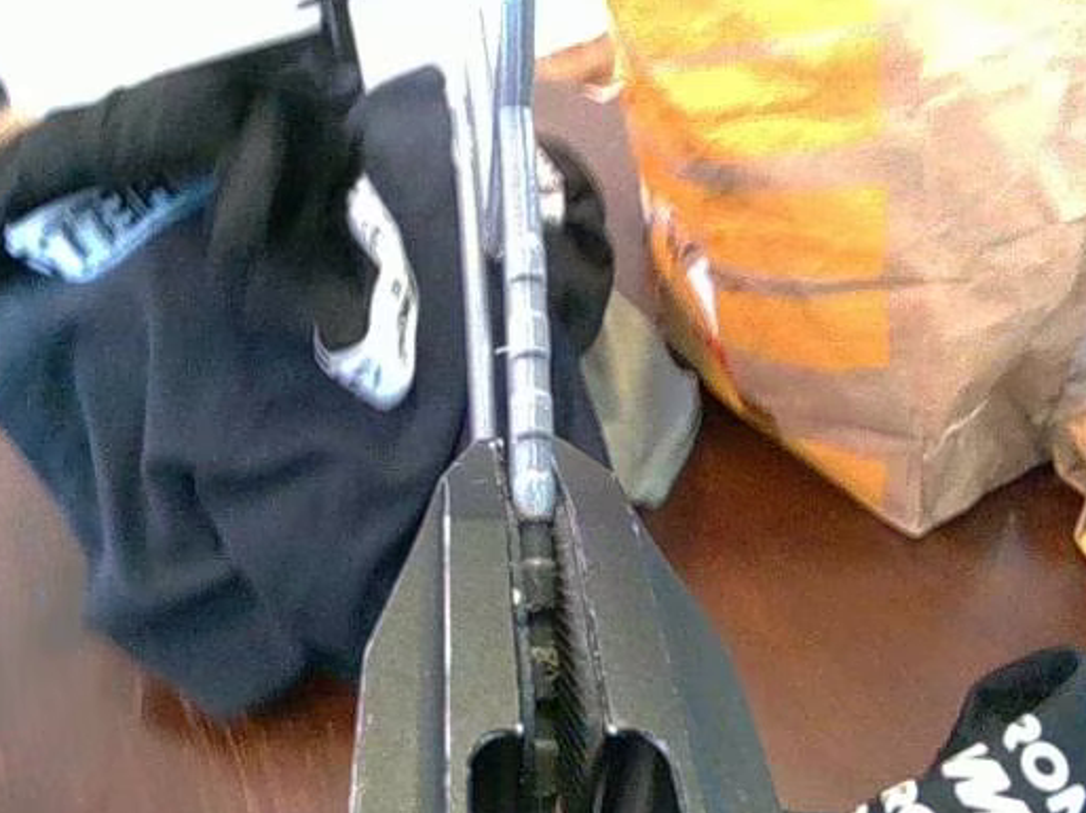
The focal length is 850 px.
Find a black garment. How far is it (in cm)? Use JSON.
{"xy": [246, 505], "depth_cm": 32.6}
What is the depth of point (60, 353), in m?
0.361
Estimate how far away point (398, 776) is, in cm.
6.2
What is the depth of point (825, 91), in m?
0.315
